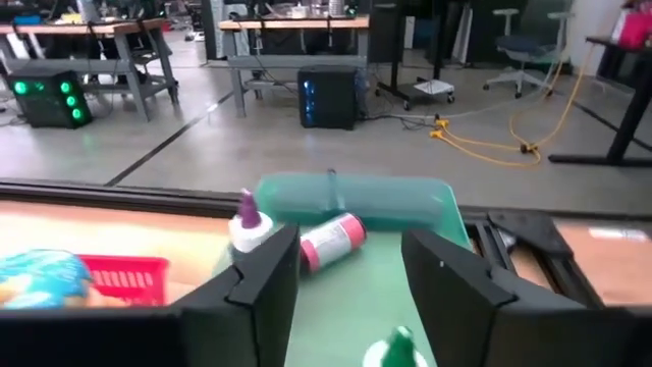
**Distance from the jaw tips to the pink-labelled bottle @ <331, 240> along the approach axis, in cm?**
about 17.6 cm

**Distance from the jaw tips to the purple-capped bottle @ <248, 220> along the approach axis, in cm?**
about 10.2 cm

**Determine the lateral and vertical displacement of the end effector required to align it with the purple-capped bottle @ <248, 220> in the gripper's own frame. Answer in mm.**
left: 62 mm, down: 47 mm

